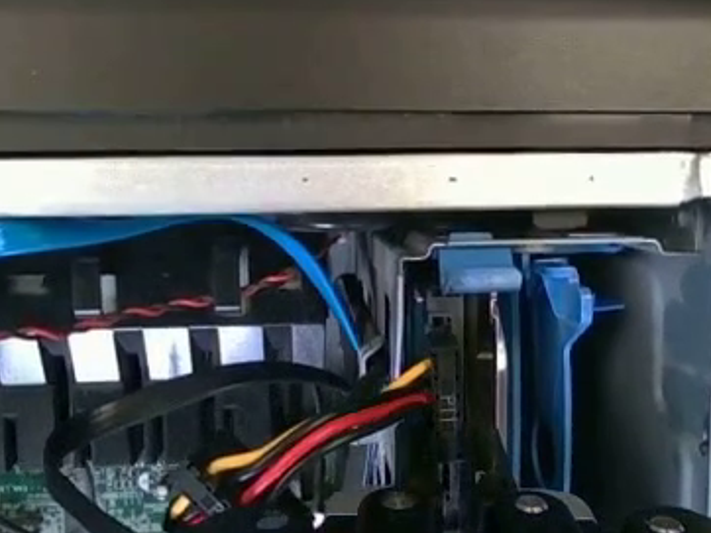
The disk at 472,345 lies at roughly 17.3 cm from the camera.
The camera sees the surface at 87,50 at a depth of 14.0 cm.
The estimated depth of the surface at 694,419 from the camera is 18.2 cm.
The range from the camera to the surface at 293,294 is 21.8 cm.
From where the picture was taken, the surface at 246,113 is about 14.4 cm away.
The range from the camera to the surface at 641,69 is 14.9 cm.
